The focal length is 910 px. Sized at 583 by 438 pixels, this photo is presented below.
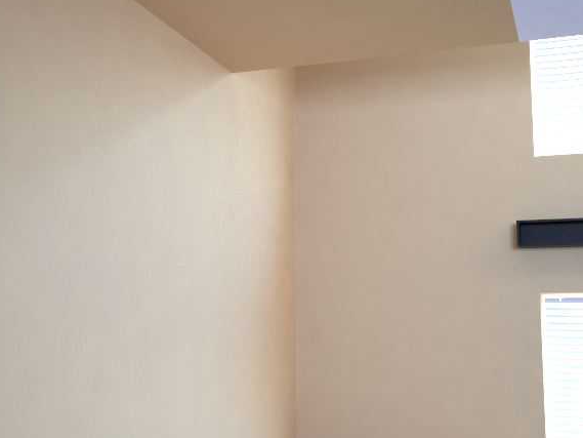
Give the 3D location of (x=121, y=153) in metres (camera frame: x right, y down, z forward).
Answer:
(-0.98, -0.38, 5.14)

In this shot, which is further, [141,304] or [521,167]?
[521,167]

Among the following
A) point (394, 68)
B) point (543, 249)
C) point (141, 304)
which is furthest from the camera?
point (394, 68)

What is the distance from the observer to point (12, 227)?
13.4 ft

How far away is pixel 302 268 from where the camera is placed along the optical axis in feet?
27.4

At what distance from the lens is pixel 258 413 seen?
7.23 m

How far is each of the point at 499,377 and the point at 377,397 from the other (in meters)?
1.04

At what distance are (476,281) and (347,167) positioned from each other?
1518mm

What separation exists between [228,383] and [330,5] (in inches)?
110

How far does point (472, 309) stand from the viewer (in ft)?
25.9

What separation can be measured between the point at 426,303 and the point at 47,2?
15.2 ft

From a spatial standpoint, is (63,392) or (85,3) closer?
(63,392)

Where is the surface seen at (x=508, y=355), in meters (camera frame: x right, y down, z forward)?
(1.79, 1.13, 7.76)

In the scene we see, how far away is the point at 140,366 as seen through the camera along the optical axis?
208 inches

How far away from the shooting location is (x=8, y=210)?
405 centimetres

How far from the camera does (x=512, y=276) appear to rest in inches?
308

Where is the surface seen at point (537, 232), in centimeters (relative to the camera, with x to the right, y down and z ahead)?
(203, 11, 778)

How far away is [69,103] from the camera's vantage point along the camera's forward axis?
461 centimetres

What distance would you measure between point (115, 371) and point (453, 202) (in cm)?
399

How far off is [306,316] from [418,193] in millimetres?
1484

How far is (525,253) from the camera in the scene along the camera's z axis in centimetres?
781

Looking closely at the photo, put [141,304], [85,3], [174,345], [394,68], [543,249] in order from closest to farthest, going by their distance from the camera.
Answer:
[85,3], [141,304], [174,345], [543,249], [394,68]

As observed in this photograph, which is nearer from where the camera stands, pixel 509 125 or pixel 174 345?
pixel 174 345
